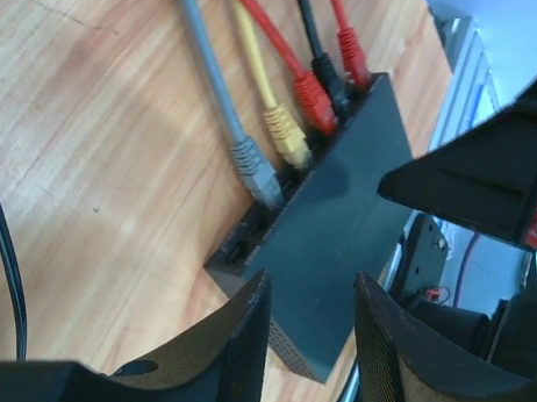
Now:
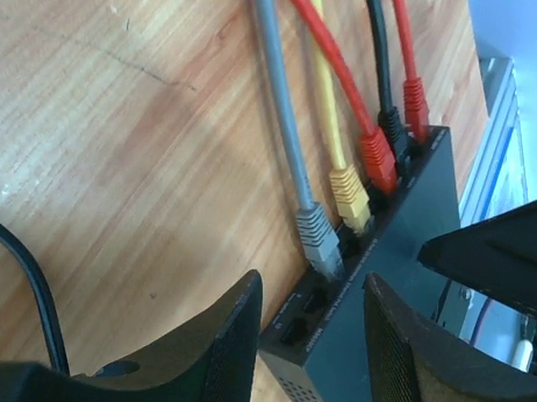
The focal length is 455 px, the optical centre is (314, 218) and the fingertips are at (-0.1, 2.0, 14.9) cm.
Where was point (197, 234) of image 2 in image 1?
[133, 160]
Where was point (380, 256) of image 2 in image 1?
[320, 186]
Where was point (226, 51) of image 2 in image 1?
[145, 1]
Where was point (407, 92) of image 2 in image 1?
[341, 41]
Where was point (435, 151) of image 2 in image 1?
[372, 94]
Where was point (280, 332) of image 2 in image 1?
[226, 254]
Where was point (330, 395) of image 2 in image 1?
[287, 323]
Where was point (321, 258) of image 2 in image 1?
[257, 186]
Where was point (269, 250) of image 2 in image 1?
[211, 180]
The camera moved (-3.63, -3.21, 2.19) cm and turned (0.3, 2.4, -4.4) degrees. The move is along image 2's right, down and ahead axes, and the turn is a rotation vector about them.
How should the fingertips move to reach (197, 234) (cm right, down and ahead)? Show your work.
In image 1: (133, 160)
Lens distortion: small
With the camera's turn undone = (133, 160) rotated by (-0.3, -2.4, 4.4) degrees = (116, 147)
Parallax in y = 147 - 234 = -87 px
Pixels from centre = 147 - 218 = -71 px
Depth = (focal length · move down - pixels from centre · move ahead) / parallax = (455 · (-3.21) - (-71) · 2.19) / (-87) = (-1460.55 - (-155.49)) / (-87) = -1305.06 / (-87) = 15.0 cm
Right of the camera = (x - centre x) · depth / focal length = (197 - 314) · 15.0 / 455 = -3.9 cm
Down from the camera = (y - centre y) · depth / focal length = (234 - 218) · 15.0 / 455 = 0.5 cm
From the fingertips = (right, down, depth) - fingertips = (-3.9, 0.5, 15.0) - (-0.1, 2.0, 14.9) = (-3.8, -1.5, 0.1) cm
Would the fingertips close on that exact spot? maybe
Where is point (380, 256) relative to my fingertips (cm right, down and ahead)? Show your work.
In image 1: (320, 186)
Lens distortion: small
With the camera's turn undone = (320, 186) rotated by (-0.3, -2.4, 4.4) degrees = (303, 188)
Parallax in x = 303 - 380 = -77 px
Pixels from centre = 303 - 314 = -11 px
Depth = (focal length · move right - pixels from centre · move ahead) / parallax = (455 · (-3.63) - (-11) · 2.19) / (-77) = (-1651.65 - (-24.09)) / (-77) = -1627.56 / (-77) = 21.1 cm
Right of the camera = (x - centre x) · depth / focal length = (380 - 314) · 21.1 / 455 = 3.1 cm
Down from the camera = (y - centre y) · depth / focal length = (256 - 218) · 21.1 / 455 = 1.8 cm
From the fingertips = (right, down, depth) - fingertips = (3.1, 1.8, 21.1) - (-0.1, 2.0, 14.9) = (3.2, -0.2, 6.2) cm
Would the fingertips close on that exact spot? no
